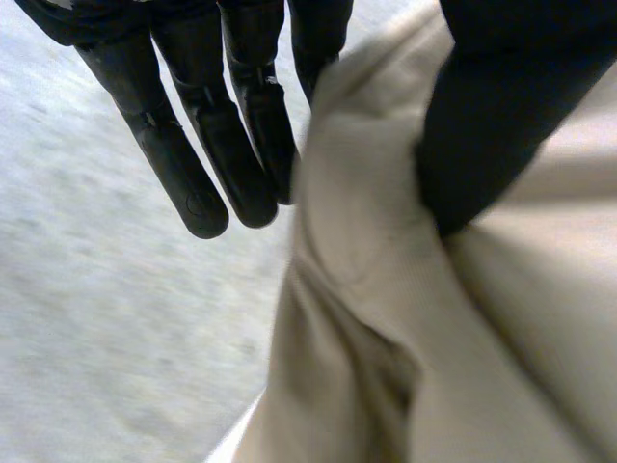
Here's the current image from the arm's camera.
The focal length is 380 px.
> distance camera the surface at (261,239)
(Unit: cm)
73.2
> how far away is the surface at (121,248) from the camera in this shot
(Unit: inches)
22.8
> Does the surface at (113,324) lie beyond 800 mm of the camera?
No.
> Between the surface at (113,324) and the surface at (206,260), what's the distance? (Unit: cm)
17.5
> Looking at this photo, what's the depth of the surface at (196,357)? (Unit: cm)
59.0
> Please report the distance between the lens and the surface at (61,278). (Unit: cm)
52.1
